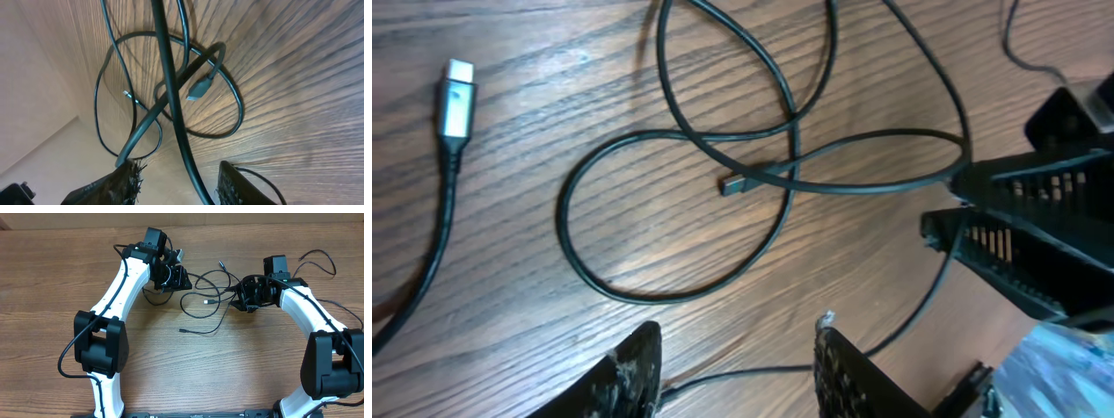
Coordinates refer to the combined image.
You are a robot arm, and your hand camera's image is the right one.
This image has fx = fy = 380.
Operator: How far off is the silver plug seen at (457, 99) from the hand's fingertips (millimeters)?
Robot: Around 135mm to the silver plug seen at (457, 99).
